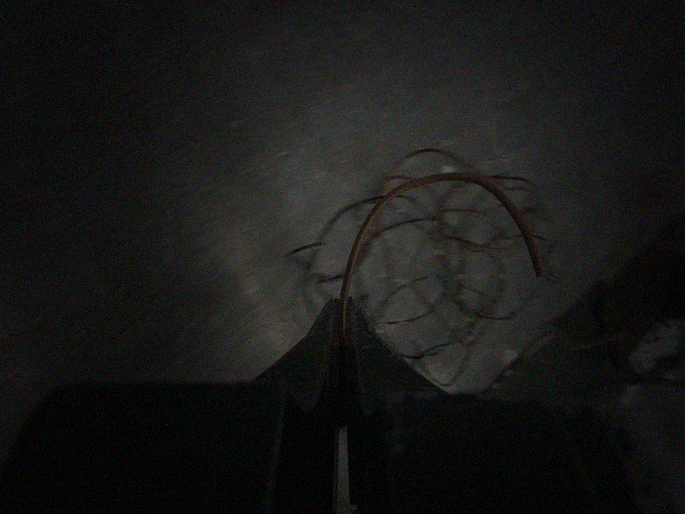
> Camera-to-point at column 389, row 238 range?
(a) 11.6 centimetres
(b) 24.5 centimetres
b
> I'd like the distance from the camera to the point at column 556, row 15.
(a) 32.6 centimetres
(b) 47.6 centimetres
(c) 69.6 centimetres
a
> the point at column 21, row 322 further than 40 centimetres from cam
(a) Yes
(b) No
b
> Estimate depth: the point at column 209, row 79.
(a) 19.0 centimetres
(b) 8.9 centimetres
a
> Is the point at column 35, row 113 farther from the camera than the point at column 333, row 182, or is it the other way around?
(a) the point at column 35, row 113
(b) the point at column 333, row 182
b
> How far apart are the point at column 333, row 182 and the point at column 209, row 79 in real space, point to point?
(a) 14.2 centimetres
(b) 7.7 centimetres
b
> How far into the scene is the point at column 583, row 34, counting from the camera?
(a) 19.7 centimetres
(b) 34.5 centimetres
b
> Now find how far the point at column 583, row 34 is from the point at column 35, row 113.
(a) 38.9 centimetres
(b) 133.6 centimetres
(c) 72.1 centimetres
a
